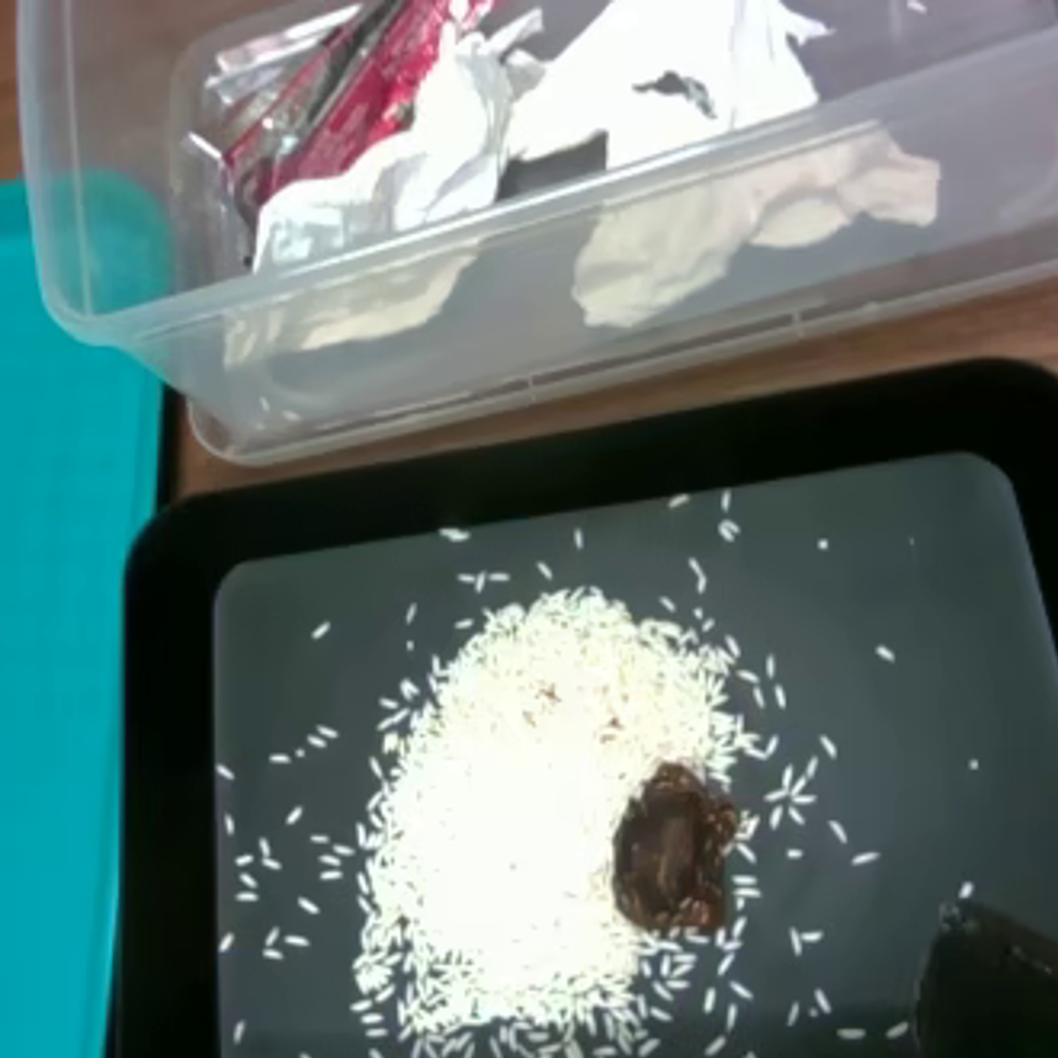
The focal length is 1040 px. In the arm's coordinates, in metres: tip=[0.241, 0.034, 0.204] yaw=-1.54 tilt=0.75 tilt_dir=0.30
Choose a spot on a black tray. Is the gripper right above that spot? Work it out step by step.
Black tray: at (908, 447)
Going straight down, the gripper lands at: (600, 906)
Offset right in the image ≈ 0.094 m
Offset up in the image ≈ 0.129 m
Image right, in the arm's axes = (cos(yaw), sin(yaw)) = (cos(-1.54), sin(-1.54)) = (0.031, -1.000)
Image up, in the arm's axes = (-sin(yaw), cos(yaw)) = (1.000, 0.031)
Move = offset right × image right + offset up × image up = 0.094 × (0.031, -1.000) + 0.129 × (1.000, 0.031) = (0.132, -0.090) m
Target = tip + move = (0.241, 0.034) + (0.132, -0.090) = (0.373, -0.056) m
Distance to move = √(0.132² + (-0.090)²) = 0.160 m
Lined up (within 0.02 m)? 0.160 ≥ 0.02, so no
